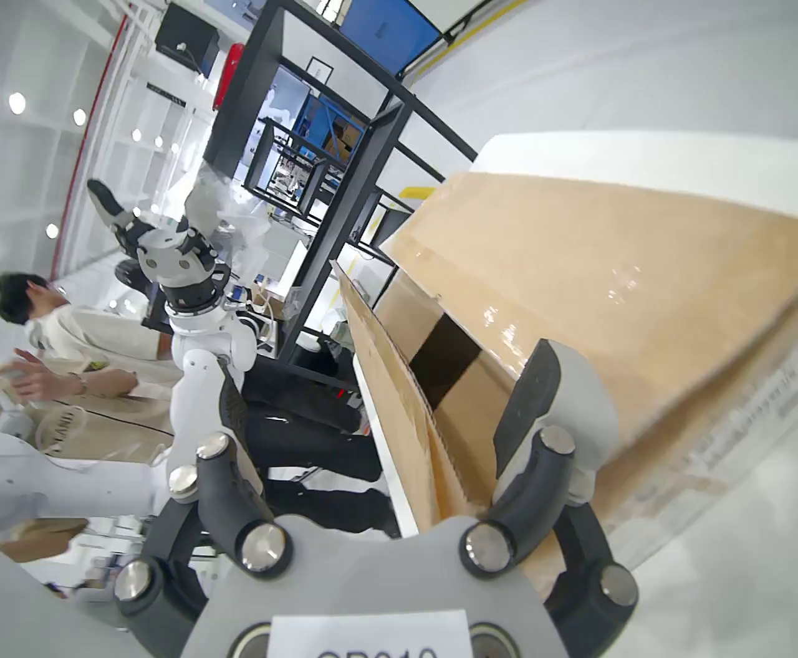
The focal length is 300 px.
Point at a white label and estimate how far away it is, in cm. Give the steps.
Pixel: (419, 634)
Edges: (270, 634), (469, 634)
Apparent size = 469 - 270 = 199 px
Actual size ≈ 3.9 cm
Depth = focal length * actual size / apparent size = 300 * 3.9 / 199 = 5.9 cm
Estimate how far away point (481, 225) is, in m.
0.209
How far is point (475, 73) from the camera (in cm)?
206.5
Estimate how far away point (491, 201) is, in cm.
21.2
